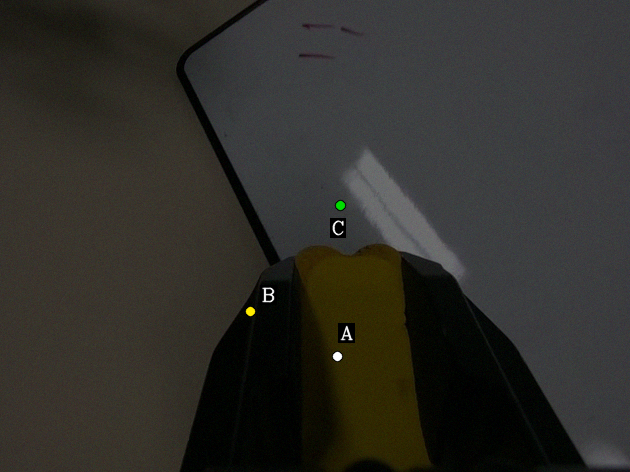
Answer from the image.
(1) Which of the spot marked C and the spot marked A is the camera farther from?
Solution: The spot marked C is further.
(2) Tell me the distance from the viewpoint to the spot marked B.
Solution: It's roughly 80mm from the lens.
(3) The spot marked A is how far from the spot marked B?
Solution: I'd say 21mm.
